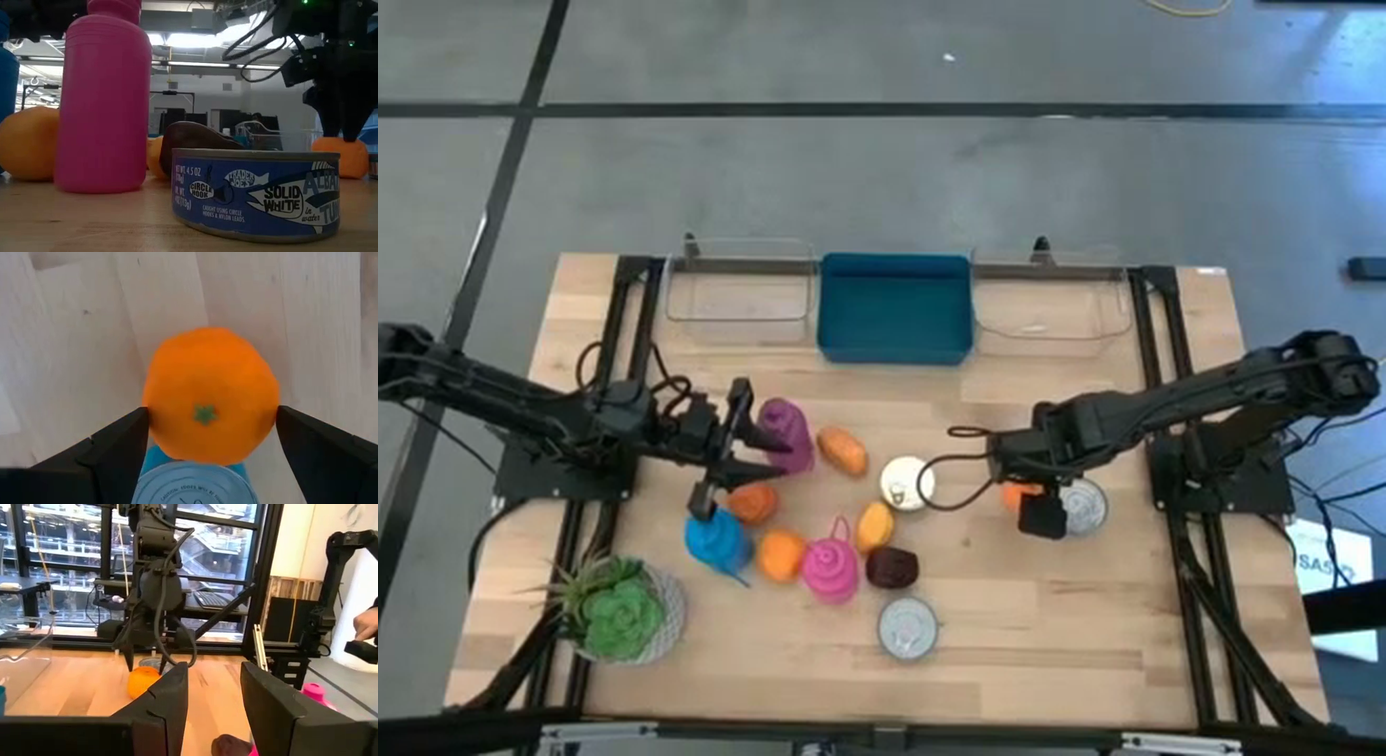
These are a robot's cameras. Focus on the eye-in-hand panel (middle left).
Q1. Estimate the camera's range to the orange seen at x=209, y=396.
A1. That's 100 mm.

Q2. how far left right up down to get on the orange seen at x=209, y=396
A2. Jog 4 mm to the left and 12 mm up.

